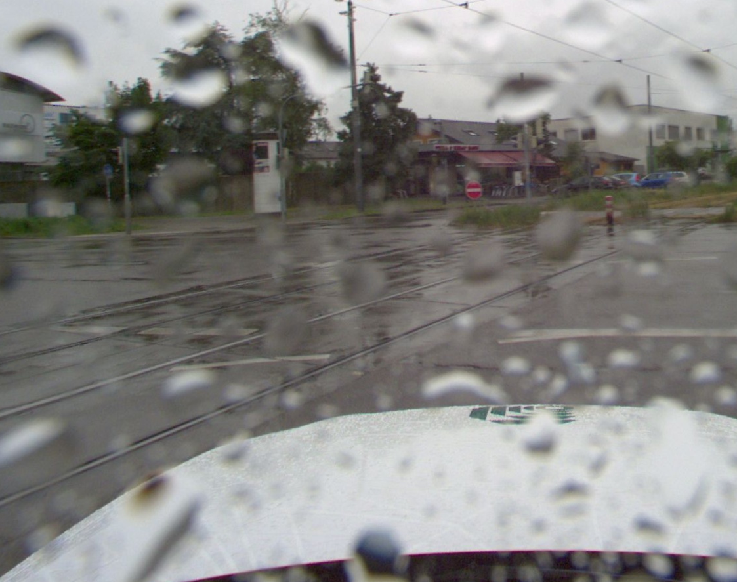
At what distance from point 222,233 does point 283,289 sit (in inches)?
1353

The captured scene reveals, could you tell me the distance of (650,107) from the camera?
6750 centimetres

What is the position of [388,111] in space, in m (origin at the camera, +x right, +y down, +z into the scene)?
(1.25, -10.59, 38.12)

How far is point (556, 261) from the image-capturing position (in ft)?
34.7

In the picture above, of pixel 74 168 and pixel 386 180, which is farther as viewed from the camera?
pixel 386 180

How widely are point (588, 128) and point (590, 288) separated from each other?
72.3 metres

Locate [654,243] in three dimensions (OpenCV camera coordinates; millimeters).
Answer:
(5653, -806, 11816)

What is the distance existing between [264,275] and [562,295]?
222 inches

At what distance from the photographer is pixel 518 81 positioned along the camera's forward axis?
72.3 feet

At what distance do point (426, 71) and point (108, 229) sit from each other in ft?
49.3

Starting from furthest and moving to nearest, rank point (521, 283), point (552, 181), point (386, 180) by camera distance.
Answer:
point (552, 181) → point (386, 180) → point (521, 283)

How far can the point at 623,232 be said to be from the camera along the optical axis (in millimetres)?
17848

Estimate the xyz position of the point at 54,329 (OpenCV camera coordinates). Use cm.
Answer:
(-342, 33, 846)

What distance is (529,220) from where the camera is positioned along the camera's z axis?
1907 centimetres

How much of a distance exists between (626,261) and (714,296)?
3379mm

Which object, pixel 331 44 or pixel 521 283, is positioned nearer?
pixel 521 283

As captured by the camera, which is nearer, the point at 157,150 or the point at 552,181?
the point at 157,150

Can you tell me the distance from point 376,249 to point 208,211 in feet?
99.8

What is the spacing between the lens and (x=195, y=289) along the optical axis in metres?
10.9

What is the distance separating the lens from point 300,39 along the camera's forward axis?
130ft

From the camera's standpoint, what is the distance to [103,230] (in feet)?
88.1

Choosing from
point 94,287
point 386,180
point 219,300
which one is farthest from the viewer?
point 386,180

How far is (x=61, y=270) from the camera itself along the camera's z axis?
14.1 meters
